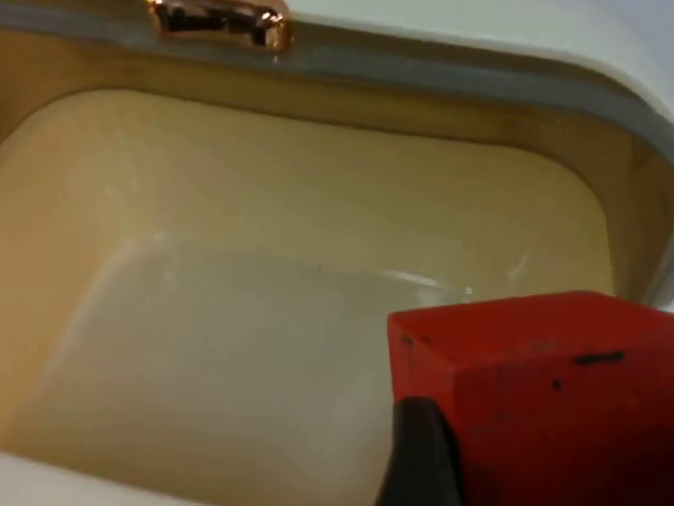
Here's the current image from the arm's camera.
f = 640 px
**Tell me how far into the scene the block @ [537, 391] sits, measured from the camera. I need it in cm. A rough figure will do. Digits only.**
10

**Looking at this photo, what's the depth of the surface at [535, 323] (cm)? A rough figure will do. Digits only.**
12

**what's the real distance the surface at [173, 442] to the surface at [459, 391]
I need it in cm. A rough figure will do. Digits only.**
31

**Which of these is closer to the viewer: the surface at [122, 172] or the surface at [555, 366]?**
surface at [555, 366]

